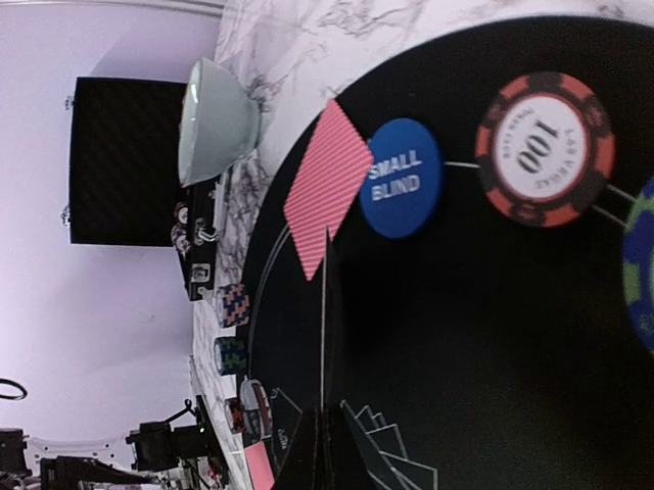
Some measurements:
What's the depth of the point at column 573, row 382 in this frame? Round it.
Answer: 7 cm
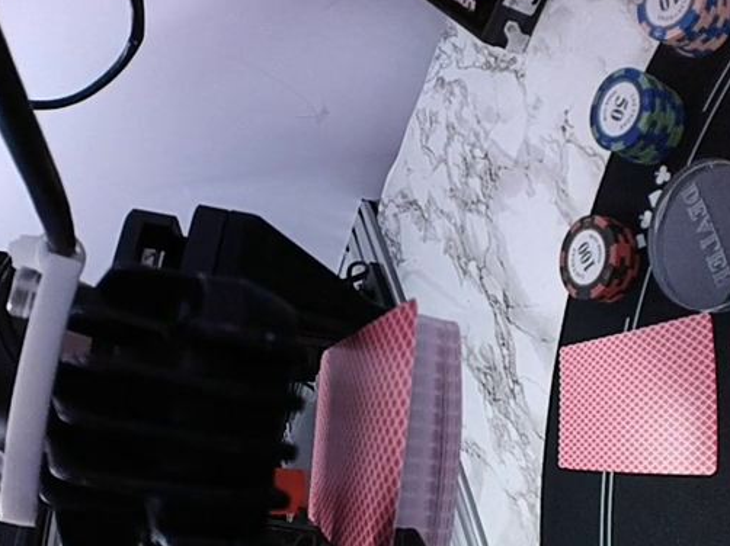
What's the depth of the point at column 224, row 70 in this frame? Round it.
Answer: 52 cm
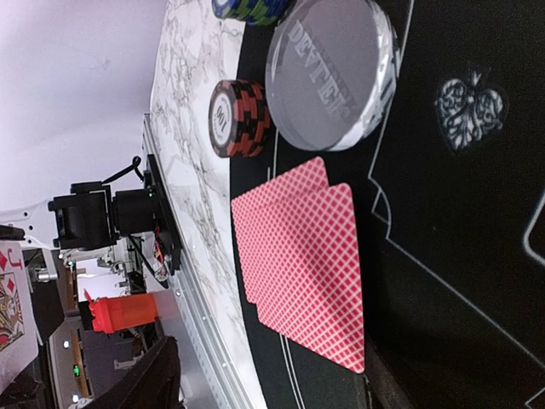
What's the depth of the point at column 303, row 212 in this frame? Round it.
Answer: 11 cm
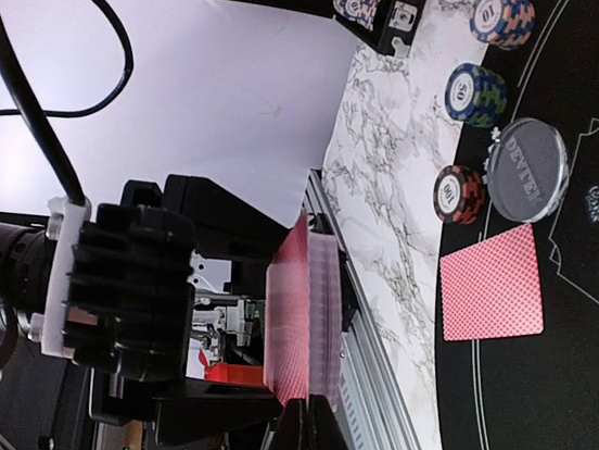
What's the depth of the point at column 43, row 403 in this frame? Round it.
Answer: 334 cm
